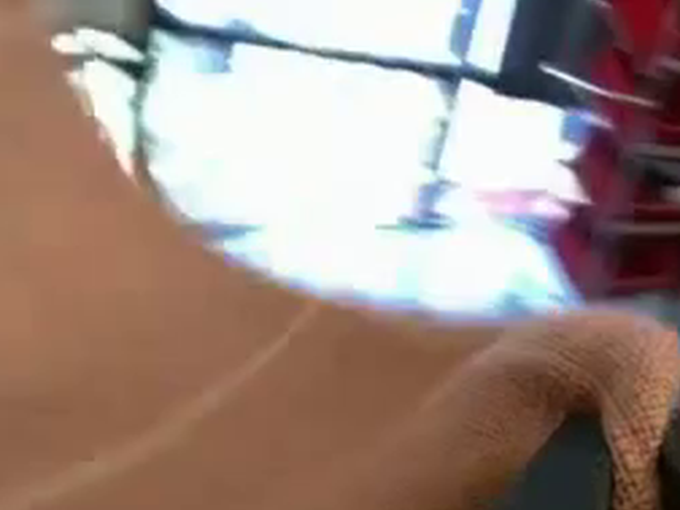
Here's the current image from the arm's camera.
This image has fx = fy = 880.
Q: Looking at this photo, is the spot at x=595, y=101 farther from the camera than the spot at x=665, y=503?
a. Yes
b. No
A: a. Yes
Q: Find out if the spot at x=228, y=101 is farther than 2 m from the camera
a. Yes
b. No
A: a. Yes
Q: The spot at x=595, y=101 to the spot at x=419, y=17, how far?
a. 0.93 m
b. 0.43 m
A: a. 0.93 m
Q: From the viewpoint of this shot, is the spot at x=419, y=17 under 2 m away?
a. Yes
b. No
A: b. No
